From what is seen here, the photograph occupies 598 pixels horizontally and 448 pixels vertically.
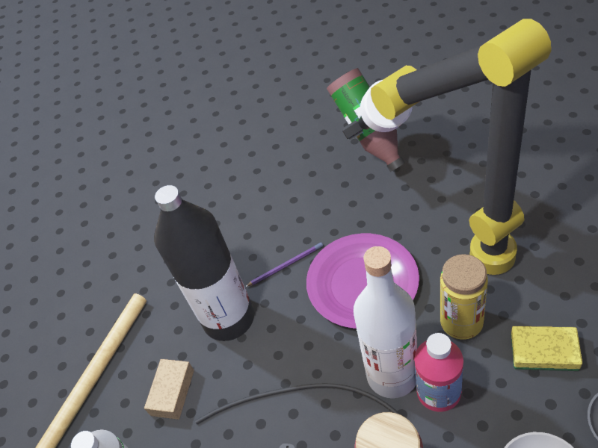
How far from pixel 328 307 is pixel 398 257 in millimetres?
144

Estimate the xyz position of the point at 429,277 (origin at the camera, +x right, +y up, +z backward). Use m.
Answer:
(0.209, -0.086, -1.055)

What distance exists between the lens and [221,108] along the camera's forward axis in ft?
4.572

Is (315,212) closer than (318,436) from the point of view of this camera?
No

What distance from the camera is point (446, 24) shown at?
1.441m

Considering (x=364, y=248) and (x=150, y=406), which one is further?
(x=364, y=248)

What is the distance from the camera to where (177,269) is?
893 millimetres

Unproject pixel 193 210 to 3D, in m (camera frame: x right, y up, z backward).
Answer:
(-0.138, 0.018, -0.862)

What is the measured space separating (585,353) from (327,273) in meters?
0.403

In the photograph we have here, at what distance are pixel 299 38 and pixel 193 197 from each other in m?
0.491

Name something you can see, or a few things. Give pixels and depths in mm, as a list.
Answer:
- bottle [386,328]: 792 mm

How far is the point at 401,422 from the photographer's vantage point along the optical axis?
30.54 inches

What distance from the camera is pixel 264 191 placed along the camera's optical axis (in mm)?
1229

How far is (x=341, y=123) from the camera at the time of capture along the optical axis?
4.281ft

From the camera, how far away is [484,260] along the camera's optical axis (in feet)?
3.339

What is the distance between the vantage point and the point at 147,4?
169.2cm

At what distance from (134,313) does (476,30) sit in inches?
36.20

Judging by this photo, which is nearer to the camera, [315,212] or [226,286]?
[226,286]
